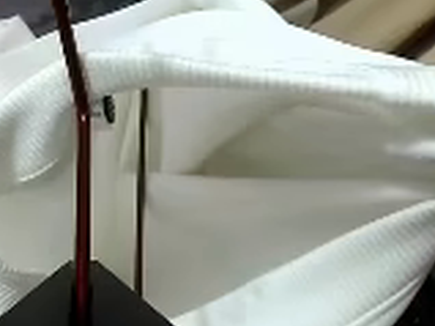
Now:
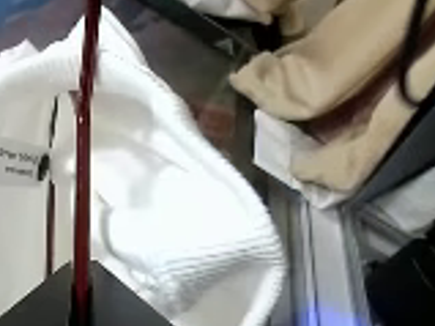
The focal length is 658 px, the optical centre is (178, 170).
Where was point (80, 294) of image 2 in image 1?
on the gripper
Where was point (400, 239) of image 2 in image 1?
hidden
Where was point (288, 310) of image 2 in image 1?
hidden
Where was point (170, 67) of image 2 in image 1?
hidden
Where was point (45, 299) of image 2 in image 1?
on the gripper
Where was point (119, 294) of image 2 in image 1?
on the gripper
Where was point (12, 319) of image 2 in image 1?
on the gripper
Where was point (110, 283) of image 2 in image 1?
on the gripper
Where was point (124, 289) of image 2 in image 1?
on the gripper
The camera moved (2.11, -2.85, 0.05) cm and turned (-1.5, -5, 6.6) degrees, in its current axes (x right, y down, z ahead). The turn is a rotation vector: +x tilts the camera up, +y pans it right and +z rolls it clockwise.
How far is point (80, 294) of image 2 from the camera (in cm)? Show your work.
Match in image 1: it moves with the camera, so can't triangulate
Depth ≈ 14.0 cm
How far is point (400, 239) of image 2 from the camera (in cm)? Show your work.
Match in image 1: hidden, so can't triangulate
Depth ≈ 74.9 cm
